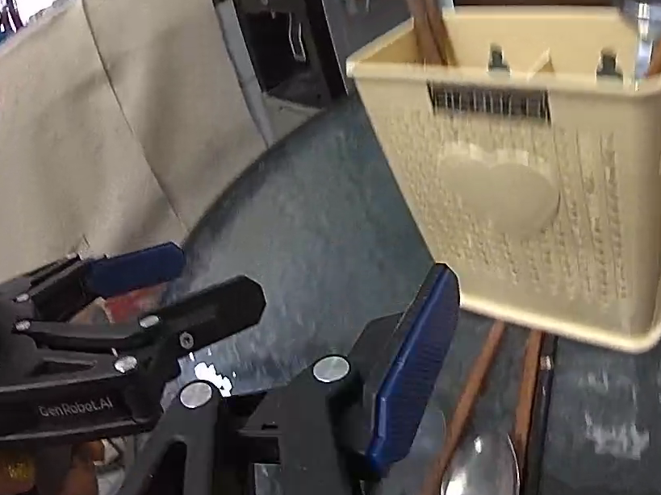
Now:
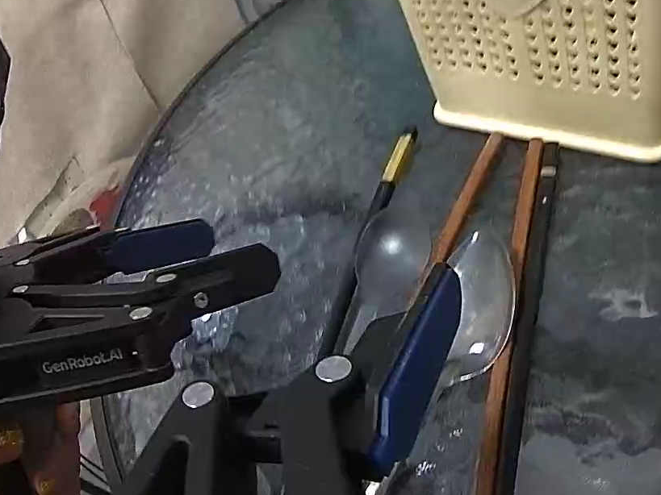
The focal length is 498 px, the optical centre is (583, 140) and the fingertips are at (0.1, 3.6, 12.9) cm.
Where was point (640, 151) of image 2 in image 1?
[629, 342]
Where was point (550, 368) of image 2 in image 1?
out of view
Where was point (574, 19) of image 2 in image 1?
[566, 242]
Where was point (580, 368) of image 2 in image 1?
out of view
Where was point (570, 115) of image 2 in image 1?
[565, 313]
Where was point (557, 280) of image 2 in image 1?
[558, 435]
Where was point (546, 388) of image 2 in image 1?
out of view
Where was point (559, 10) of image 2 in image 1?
[553, 234]
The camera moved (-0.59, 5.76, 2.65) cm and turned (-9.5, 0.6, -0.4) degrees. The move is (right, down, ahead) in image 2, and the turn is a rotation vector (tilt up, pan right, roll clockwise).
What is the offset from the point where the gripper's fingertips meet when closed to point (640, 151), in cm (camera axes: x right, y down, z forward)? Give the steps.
Same point in image 1: (629, 342)
Lens distortion: too large to triangulate
Depth by eye: about 23.1 cm
Right of the camera = (x - centre x) * depth / focal length = (640 - 583) * 23.1 / 498 = 2.6 cm
Down from the camera = (y - centre y) * depth / focal length = (151 - 140) * 23.1 / 498 = 0.5 cm
Offset = (right, down, depth) - fingertips = (2.6, 0.5, 23.1) - (0.1, 3.6, 12.9) = (2.5, -3.1, 10.2) cm
Between the fingers? no
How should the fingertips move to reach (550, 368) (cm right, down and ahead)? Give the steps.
Same point in image 1: out of view, so can't triangulate
Depth by eye: about 16.2 cm
Right of the camera: about -1.2 cm
Down from the camera: about 8.0 cm
Offset = (right, down, depth) - fingertips = (-1.2, 8.0, 16.2) - (0.1, 3.6, 12.9) = (-1.3, 4.4, 3.3) cm
Between the fingers? no
